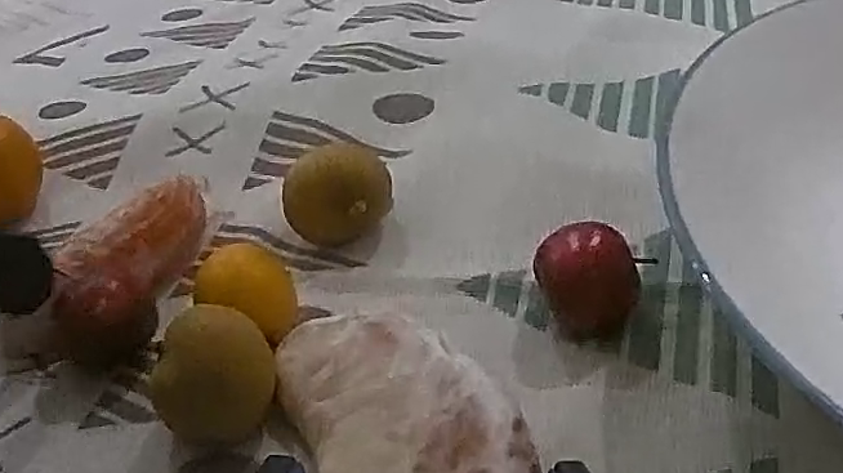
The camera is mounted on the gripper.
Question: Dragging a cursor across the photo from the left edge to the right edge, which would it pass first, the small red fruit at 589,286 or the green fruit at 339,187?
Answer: the green fruit

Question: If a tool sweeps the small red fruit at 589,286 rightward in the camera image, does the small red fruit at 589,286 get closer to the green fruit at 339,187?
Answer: no

